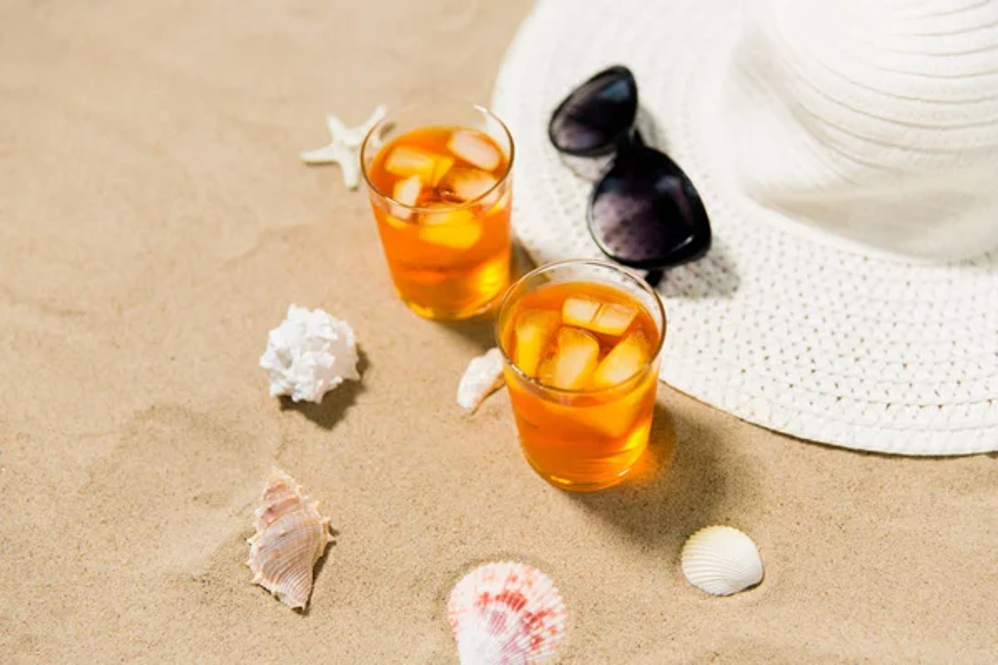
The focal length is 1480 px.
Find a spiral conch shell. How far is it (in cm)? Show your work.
Location: (286, 541)
Edge pixels: (286, 474), (288, 605)
Apparent span = √((288 - 286)² + (605 - 474)²) = 131 px
Real span ≈ 6.4 cm
Distance from the camera = focal length · real span / apparent span = 1480 · 6.4 / 131 = 72.3 cm
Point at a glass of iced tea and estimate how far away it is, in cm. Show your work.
Location: (581, 369)
Edge pixels: (578, 261), (586, 491)
Apparent span = √((586 - 578)² + (491 - 261)²) = 230 px
Real span ≈ 11.0 cm
Distance from the camera = focal length · real span / apparent span = 1480 · 11.0 / 230 = 70.8 cm
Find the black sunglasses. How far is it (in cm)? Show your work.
Location: (634, 178)
Edge pixels: (581, 85), (676, 265)
Apparent span = √((676 - 581)² + (265 - 85)²) = 204 px
Real span ≈ 11.1 cm
Distance from the camera = focal length · real span / apparent span = 1480 · 11.1 / 204 = 80.5 cm
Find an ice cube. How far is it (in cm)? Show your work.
Location: (597, 315)
Edge pixels: (563, 310), (632, 320)
Apparent span = √((632 - 563)² + (320 - 310)²) = 70 px
Real span ≈ 3.4 cm
Distance from the camera = focal length · real span / apparent span = 1480 · 3.4 / 70 = 71.9 cm
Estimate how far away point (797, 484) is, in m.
0.740
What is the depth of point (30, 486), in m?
0.753
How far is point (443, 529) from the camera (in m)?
0.732
